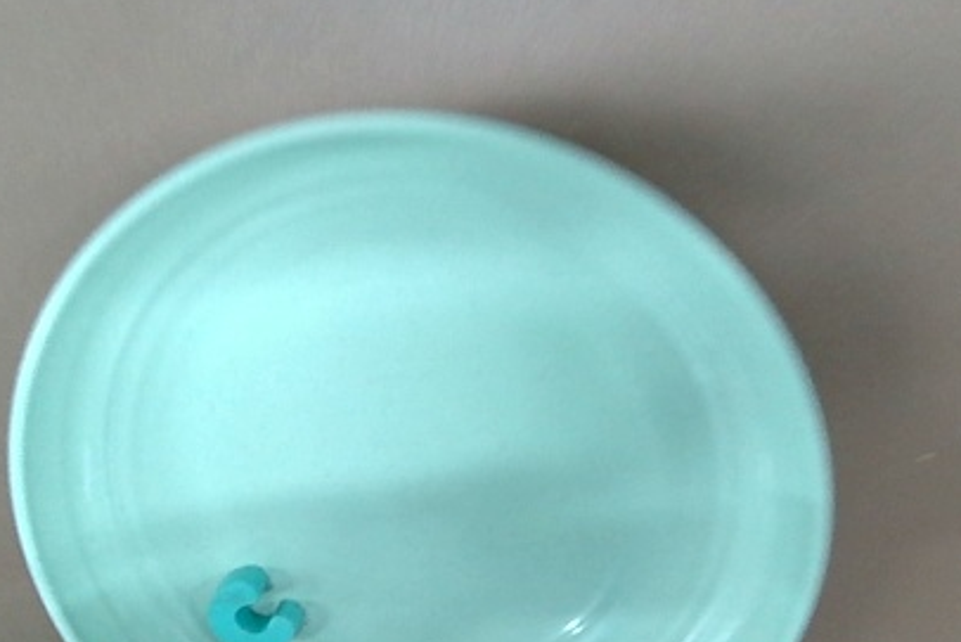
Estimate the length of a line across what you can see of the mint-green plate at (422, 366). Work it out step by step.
Real size ~ 19.2 cm
Edge pixels: (10, 452), (827, 458)
Size in the image = sqrt((827 - 10)**2 + (458 - 452)**2) = 817 px
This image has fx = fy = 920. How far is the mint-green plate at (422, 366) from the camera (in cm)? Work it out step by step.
Depth = focal length * real size / size in the image = 920 * 19.2 / 817 = 21.6 cm
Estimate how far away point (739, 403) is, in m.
0.217
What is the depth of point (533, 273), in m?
0.216
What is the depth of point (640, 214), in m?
0.195
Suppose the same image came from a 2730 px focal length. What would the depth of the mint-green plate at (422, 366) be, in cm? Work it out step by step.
Depth = focal length * real size / size in the image = 2730 * 19.2 / 817 = 64.2 cm
